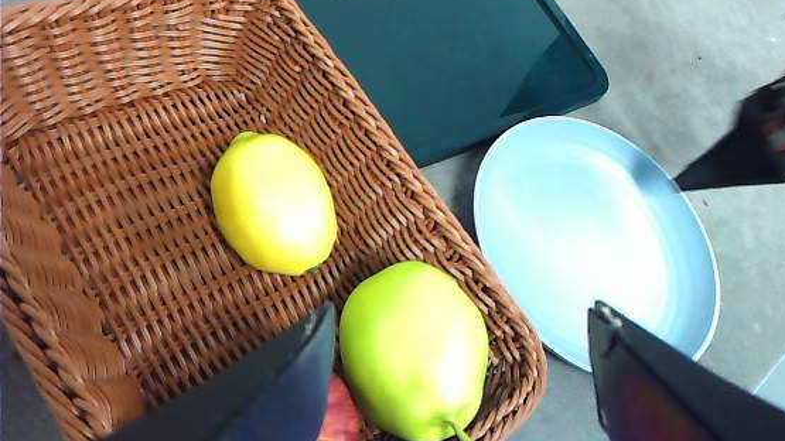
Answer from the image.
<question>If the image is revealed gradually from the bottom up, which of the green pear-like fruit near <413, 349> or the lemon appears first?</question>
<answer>the green pear-like fruit</answer>
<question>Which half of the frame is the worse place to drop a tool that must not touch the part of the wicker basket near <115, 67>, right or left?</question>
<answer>left</answer>
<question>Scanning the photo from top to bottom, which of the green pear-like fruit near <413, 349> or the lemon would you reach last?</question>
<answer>the green pear-like fruit</answer>
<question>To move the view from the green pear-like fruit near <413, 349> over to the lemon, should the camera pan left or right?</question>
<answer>left</answer>
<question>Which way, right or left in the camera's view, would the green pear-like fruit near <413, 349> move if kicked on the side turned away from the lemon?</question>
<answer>left</answer>
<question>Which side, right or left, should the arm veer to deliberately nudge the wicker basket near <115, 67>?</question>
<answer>left</answer>
